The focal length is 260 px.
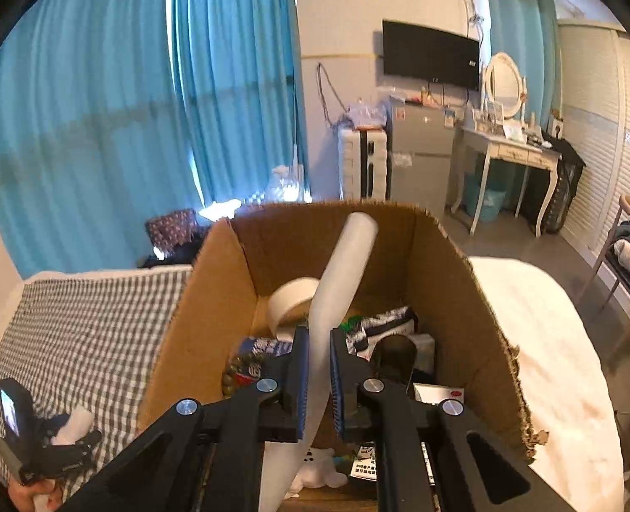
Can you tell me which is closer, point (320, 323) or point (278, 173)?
point (320, 323)

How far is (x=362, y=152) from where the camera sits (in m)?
1.368

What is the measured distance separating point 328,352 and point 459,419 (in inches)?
2.55

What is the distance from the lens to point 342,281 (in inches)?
4.97

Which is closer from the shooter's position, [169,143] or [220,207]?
[169,143]

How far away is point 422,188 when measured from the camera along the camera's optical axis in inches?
58.25

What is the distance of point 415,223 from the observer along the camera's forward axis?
272mm

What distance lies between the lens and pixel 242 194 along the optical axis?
204.0 cm

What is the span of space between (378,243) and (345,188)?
1.281 metres

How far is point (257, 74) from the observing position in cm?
149.5

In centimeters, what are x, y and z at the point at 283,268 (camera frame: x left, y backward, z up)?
(3.9, -32.7, -1.6)

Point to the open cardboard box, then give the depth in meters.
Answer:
[457, 305], 0.198 meters

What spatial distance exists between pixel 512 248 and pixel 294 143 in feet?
5.668

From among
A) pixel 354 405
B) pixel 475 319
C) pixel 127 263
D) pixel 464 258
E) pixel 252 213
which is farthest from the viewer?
pixel 127 263

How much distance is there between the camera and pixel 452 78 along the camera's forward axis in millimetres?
1295

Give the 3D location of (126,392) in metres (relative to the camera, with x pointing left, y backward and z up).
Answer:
(0.258, -0.244, -0.181)

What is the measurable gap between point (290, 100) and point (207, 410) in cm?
193.6

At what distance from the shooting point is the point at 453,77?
4.241ft

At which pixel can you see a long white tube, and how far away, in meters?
(339, 280), 0.126 meters
